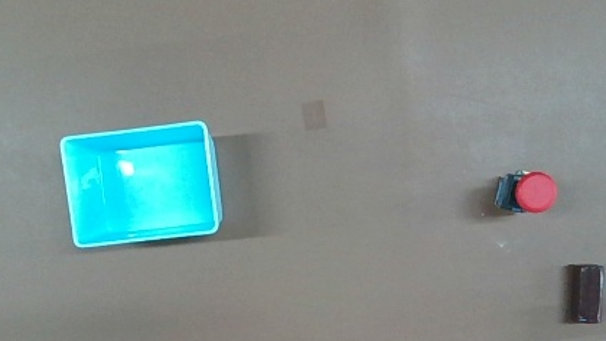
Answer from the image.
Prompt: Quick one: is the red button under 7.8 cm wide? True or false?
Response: true

